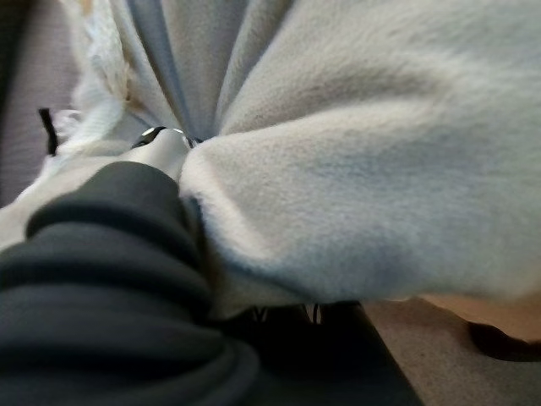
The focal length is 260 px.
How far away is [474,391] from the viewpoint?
352 millimetres

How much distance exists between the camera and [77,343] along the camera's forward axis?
0.037m

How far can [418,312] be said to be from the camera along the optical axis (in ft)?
1.335

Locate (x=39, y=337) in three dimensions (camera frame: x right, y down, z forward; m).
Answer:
(-0.029, 0.020, 0.037)

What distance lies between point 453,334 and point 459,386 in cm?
6.4

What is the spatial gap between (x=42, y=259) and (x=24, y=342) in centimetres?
1.1

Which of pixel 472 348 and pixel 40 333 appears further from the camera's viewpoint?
pixel 472 348

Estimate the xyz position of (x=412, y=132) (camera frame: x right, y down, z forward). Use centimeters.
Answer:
(2.7, -0.9, 4.5)

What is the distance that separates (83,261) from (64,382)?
0.63 inches

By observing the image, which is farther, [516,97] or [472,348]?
[472,348]

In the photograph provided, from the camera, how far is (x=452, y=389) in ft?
1.189

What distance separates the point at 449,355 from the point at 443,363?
1.3 cm

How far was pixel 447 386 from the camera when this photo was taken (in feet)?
1.200

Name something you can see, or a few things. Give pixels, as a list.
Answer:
- cushion (364,169)

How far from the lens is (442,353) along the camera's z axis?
38.0 centimetres

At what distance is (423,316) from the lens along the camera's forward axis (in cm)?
40.2

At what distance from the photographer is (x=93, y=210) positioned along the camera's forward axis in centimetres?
4.7
